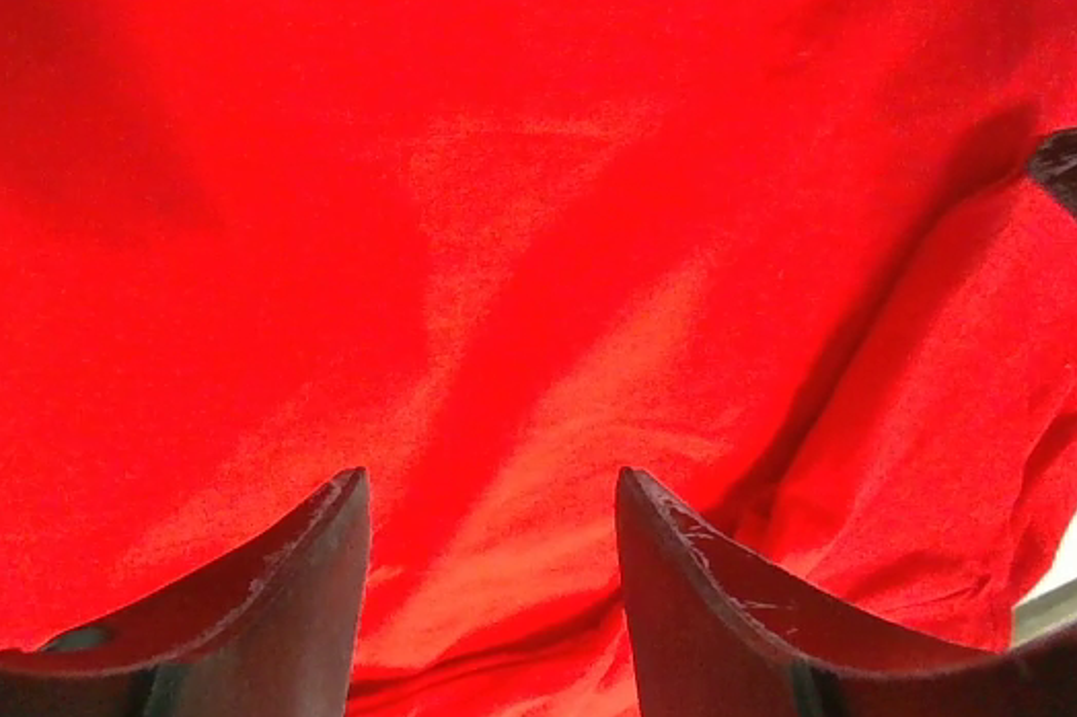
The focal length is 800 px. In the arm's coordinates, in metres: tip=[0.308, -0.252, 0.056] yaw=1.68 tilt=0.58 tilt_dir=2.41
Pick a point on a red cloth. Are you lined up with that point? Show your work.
Red cloth: at (490, 200)
Where the gripper would land: (407, 383)
Gap right in the image ≈ 0.021 m
Gap up in the image ≈ 0.040 m
Image right, in the arm's axes = (cos(yaw), sin(yaw)) = (cos(1.68), sin(1.68)) = (-0.109, 0.994)
Image up, in the arm's axes = (-sin(yaw), cos(yaw)) = (-0.994, -0.109)
Move = gap right · image right + gap up · image up = 0.021 · (-0.109, 0.994) + 0.040 · (-0.994, -0.109) = (-0.042, 0.017) m
Goal = tip + move = (0.308, -0.252) + (-0.042, 0.017) = (0.266, -0.235) m
Distance to move = √((-0.042)² + 0.017²) = 0.045 m
Lined up (within 0.02 m)? 0.045 ≥ 0.02, so no
